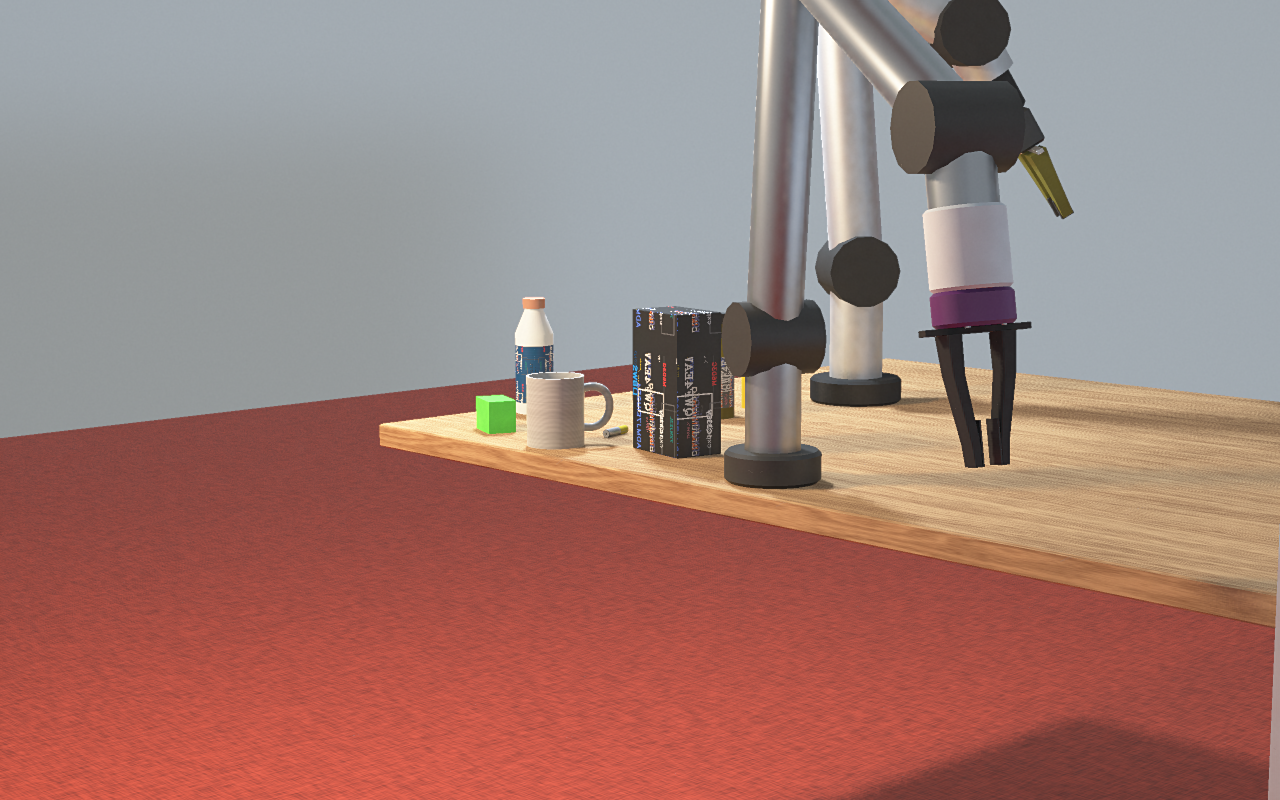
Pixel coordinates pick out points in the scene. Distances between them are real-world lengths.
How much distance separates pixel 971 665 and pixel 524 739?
3.216 ft

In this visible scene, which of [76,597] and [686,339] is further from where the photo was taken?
[76,597]

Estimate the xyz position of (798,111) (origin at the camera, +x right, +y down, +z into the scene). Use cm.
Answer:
(16.5, -30.0, 201.8)

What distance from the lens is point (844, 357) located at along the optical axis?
2.69 metres

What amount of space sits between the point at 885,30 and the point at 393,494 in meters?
4.08

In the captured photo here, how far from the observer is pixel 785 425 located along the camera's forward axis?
2.09 metres

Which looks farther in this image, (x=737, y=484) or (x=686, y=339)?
(x=686, y=339)

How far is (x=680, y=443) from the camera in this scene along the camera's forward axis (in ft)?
7.43

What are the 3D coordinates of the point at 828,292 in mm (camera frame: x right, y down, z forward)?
(266, -152, 2741)

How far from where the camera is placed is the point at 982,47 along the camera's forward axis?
260.7cm

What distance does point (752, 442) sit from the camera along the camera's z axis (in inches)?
82.68

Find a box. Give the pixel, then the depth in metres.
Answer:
[676, 381], 2.254 metres

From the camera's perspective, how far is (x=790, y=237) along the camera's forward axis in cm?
204.9

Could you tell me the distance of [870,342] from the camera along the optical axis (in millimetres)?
2690

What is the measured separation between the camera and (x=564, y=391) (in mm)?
2329

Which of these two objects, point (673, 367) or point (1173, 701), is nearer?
point (673, 367)

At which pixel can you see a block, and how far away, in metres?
(496,414), 2.453 metres

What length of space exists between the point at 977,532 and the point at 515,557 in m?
3.09

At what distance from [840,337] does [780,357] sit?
0.64 meters
